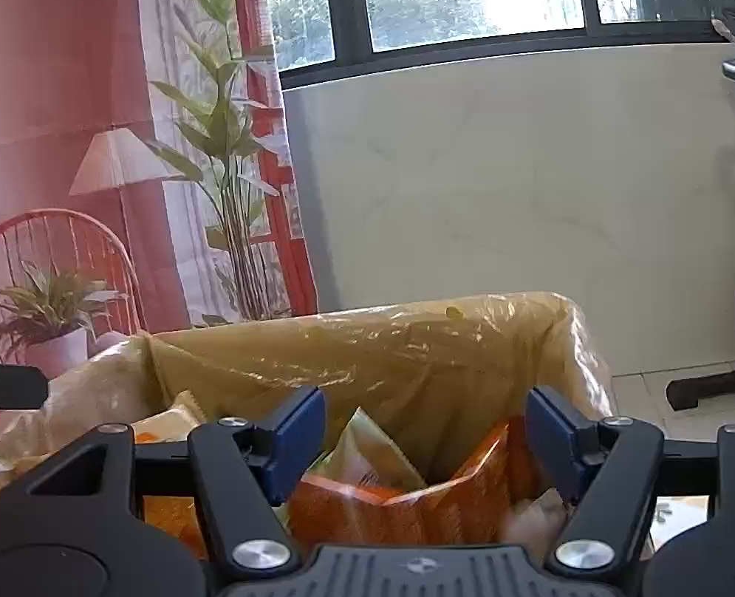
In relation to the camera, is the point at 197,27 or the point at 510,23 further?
the point at 510,23

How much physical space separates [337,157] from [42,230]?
0.867 metres

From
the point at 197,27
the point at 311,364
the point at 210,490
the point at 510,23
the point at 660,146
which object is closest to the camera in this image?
the point at 210,490

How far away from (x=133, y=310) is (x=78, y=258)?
16.5cm

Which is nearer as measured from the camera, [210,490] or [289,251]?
[210,490]

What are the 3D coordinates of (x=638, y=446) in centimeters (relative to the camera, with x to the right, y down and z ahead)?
(4.4, 2.5, 8.1)

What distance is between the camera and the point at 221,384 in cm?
34.3

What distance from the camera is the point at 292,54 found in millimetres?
1638

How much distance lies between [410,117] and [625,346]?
0.904 metres

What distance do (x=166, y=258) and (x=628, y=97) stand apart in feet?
3.998

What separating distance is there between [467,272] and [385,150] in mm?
413

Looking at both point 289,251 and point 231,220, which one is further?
point 289,251

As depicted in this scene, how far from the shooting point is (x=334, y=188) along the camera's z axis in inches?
61.83

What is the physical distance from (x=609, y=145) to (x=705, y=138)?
0.922 feet

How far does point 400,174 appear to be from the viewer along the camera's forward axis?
1507 millimetres

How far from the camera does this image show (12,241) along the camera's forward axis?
0.882 m

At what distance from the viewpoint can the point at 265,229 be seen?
133.5 cm

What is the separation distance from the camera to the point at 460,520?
216 millimetres

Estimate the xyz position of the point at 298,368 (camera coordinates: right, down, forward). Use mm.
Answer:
(-41, 42, 328)

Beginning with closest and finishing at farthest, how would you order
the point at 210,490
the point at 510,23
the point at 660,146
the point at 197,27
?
1. the point at 210,490
2. the point at 197,27
3. the point at 660,146
4. the point at 510,23

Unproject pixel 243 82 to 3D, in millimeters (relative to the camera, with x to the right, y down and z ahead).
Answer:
(-310, -517, 1245)

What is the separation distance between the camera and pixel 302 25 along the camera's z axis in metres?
1.598

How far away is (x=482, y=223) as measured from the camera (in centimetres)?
148.8
